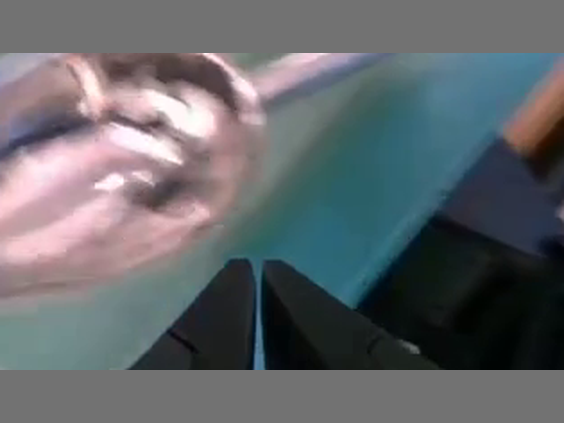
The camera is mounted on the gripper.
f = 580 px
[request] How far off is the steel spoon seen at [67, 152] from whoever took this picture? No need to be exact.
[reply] 144 millimetres
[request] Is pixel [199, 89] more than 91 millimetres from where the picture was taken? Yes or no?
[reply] yes
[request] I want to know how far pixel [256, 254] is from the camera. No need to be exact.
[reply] 227 millimetres
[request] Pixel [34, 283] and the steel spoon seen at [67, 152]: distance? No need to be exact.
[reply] 37 millimetres
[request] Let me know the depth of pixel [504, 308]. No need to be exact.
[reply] 169 millimetres
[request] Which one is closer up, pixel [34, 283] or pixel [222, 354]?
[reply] pixel [222, 354]
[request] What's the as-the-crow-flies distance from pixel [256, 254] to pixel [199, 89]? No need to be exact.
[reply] 83 millimetres
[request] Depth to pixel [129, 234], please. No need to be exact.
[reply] 162 millimetres
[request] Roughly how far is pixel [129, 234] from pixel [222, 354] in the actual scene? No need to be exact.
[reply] 100 millimetres
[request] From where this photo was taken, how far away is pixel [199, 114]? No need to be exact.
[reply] 165 millimetres
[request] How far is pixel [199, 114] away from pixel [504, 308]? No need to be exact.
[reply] 100 millimetres
